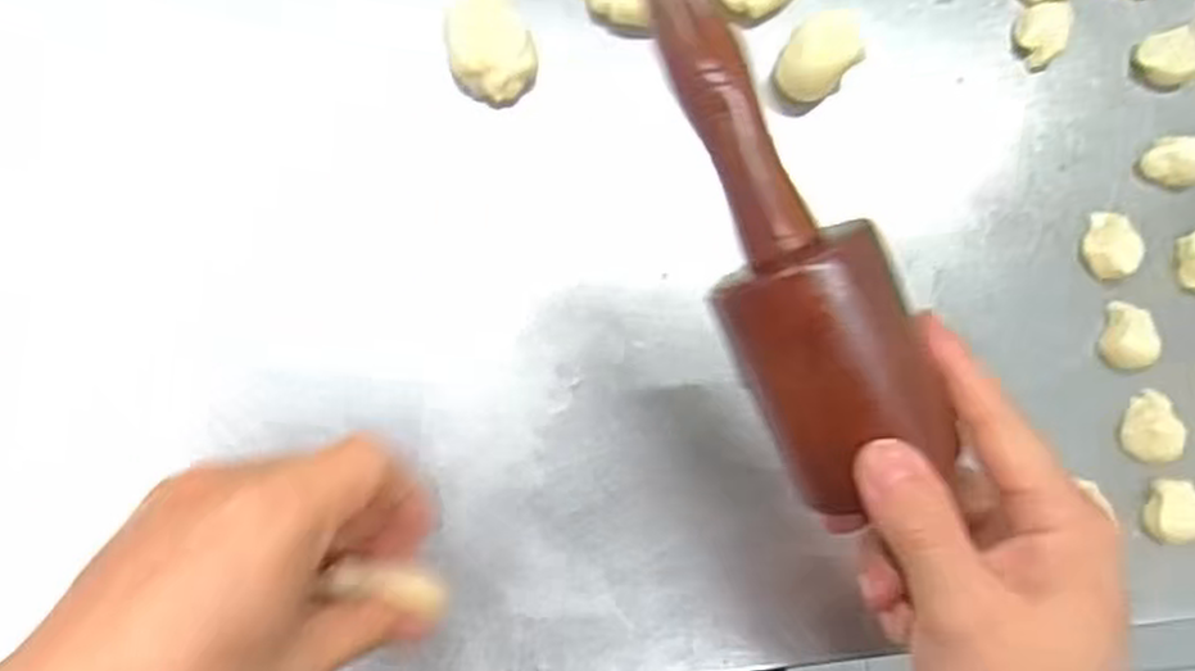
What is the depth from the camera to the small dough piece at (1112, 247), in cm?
44.5
